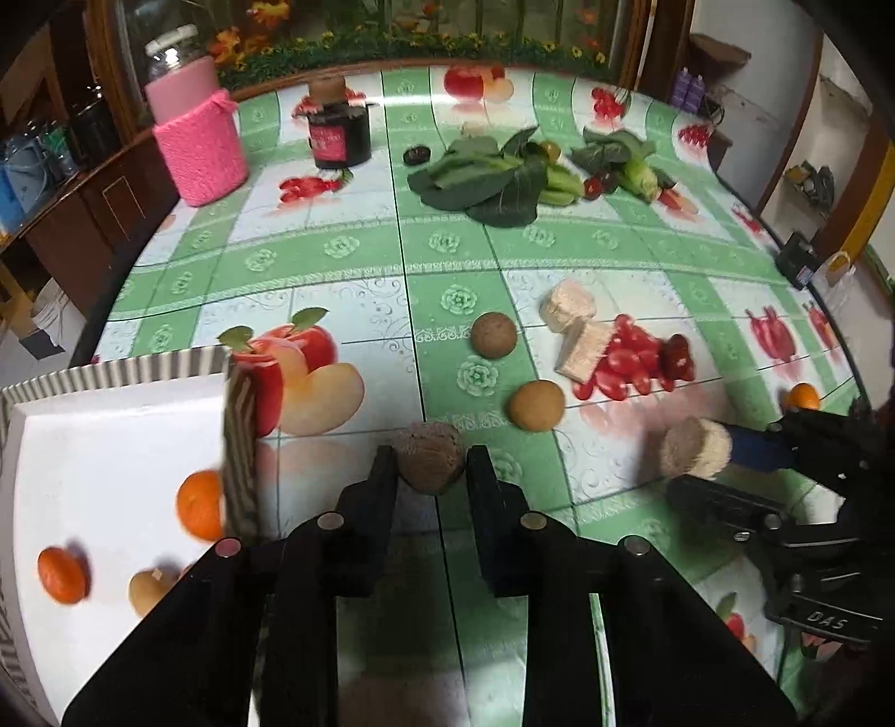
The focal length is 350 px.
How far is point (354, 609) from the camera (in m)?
0.11
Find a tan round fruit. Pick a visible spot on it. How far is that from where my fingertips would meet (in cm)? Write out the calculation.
Where the fingertips would meet: pixel (430, 456), depth ≈ 13.1 cm
Tan round fruit: pixel (536, 407), depth ≈ 14.0 cm
Forward = object depth − fingertip depth = 14.0 − 13.1 = 0.9 cm
Right of the fingertips ≈ 4.4 cm
Down from the fingertips ≈ -1.8 cm
Straight-line distance = √(forward² + right² + down²) = √(0.9² + 4.4² + (-1.8)²) = 4.8 cm
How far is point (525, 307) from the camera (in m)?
0.19
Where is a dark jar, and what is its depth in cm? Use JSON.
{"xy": [337, 124], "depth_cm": 23.7}
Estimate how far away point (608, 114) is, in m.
0.35
